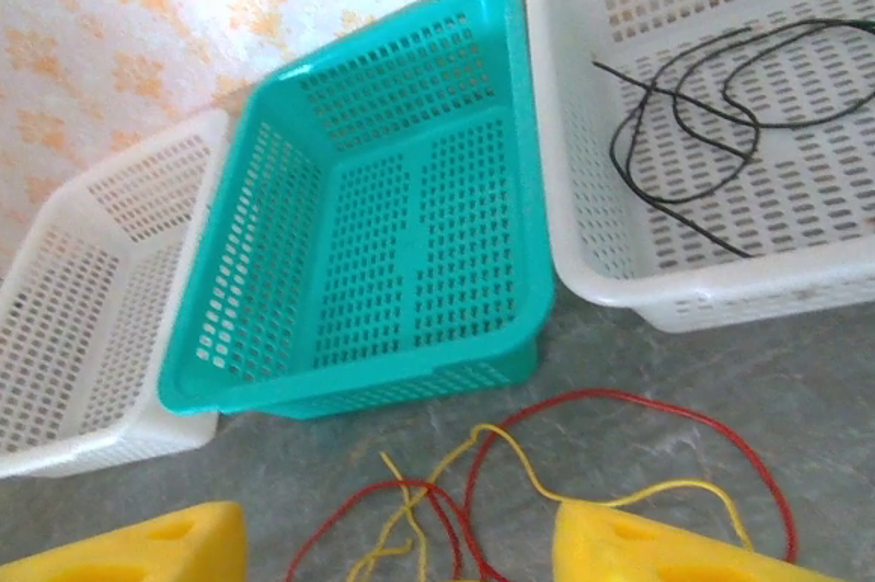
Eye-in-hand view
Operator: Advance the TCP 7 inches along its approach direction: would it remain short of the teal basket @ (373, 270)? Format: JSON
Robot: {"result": true}
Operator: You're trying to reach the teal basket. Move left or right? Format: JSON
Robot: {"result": "left"}
